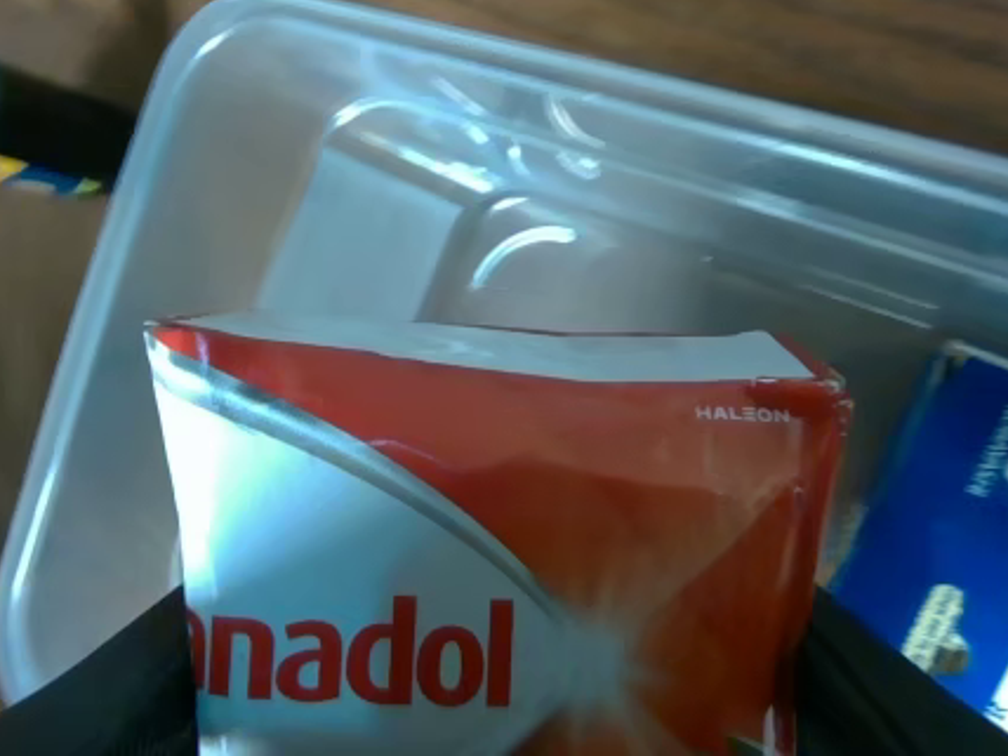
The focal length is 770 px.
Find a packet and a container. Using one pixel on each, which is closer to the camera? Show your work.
Packet: pixel (502, 512), depth ≈ 6.7 cm
Container: pixel (394, 166), depth ≈ 22.6 cm
Depths: 6.7 < 22.6
Closer to the camera: packet
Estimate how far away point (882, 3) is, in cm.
17.2
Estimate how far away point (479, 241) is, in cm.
21.2
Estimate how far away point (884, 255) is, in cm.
16.8
